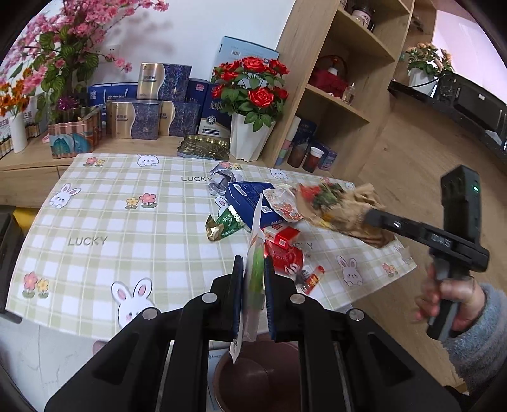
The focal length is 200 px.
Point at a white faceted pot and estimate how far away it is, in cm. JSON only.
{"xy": [250, 136], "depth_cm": 69.5}
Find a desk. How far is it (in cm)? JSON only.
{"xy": [95, 222], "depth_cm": 31.5}
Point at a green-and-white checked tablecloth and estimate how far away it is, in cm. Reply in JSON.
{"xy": [133, 228], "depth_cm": 34.4}
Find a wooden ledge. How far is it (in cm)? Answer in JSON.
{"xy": [133, 147], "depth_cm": 62.7}
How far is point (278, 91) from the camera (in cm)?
62.8
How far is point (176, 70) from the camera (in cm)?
57.7
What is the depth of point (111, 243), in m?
0.299
